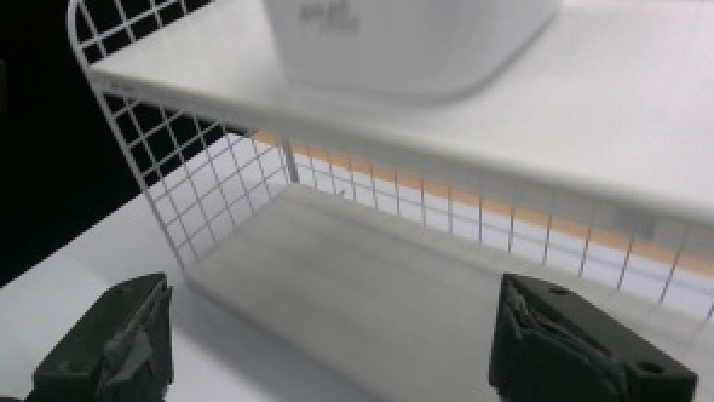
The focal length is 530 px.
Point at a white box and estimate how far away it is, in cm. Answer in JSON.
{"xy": [415, 44], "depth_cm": 19.6}
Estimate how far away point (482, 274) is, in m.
0.39
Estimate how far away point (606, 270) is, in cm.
37.0
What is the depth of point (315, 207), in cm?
49.9
